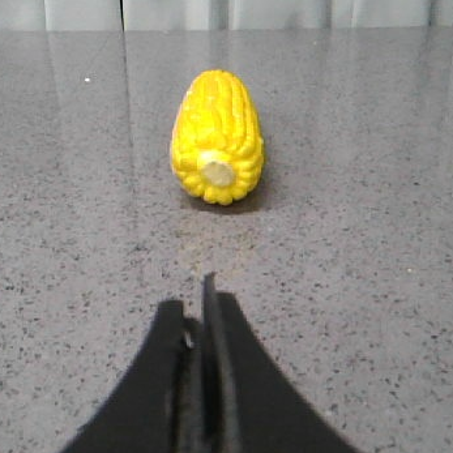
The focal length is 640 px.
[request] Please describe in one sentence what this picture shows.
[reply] The picture shows a yellow object resembling an ear of corn resting on a speckled grey surface, with the dark fingers of a gripper visible in the foreground.
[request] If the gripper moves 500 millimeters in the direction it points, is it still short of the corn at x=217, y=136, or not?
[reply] no
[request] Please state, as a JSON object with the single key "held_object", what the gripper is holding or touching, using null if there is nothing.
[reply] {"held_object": null}
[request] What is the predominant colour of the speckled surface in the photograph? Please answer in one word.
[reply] Grey
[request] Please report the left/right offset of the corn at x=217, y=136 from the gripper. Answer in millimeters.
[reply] 11 right
